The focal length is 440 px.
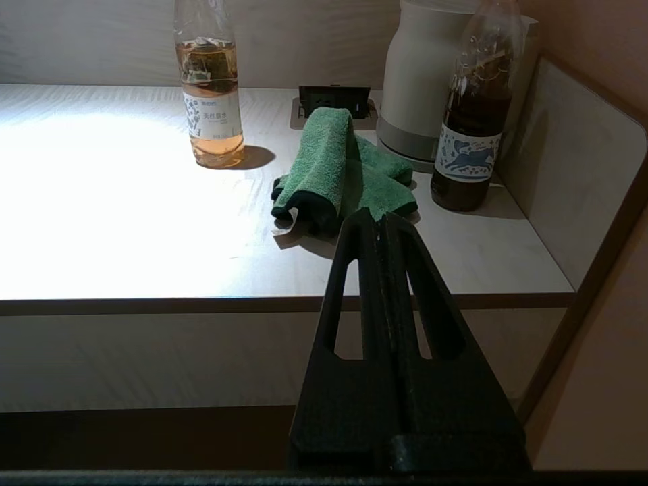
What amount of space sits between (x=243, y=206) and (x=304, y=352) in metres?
0.17

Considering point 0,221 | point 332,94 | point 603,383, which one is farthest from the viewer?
point 332,94

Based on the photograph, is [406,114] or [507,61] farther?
[406,114]

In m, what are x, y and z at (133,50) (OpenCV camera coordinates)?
(-0.317, -0.320, 0.738)

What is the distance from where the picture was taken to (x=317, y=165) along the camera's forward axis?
1.319 feet

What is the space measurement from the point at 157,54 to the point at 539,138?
62.3 cm

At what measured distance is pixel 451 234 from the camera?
0.44 metres

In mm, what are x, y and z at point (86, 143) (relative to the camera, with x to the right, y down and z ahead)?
(-318, -134, 599)

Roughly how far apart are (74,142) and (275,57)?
13.49 inches

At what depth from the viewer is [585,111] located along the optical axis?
1.185 feet

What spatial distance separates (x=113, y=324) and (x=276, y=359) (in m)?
0.15

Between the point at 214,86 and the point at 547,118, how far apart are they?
1.173ft

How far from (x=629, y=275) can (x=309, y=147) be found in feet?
1.00

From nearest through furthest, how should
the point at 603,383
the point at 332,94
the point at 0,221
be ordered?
the point at 603,383
the point at 0,221
the point at 332,94

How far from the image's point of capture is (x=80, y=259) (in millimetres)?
411

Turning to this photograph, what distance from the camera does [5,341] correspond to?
1.300 ft

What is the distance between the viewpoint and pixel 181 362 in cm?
41.7

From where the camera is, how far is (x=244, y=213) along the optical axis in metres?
0.48

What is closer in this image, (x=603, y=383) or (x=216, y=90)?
(x=603, y=383)

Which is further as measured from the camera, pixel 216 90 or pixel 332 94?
pixel 332 94

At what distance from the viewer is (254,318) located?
385 millimetres

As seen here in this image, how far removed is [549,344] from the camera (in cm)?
42.5

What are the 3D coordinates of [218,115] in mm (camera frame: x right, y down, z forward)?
(-123, -149, 516)
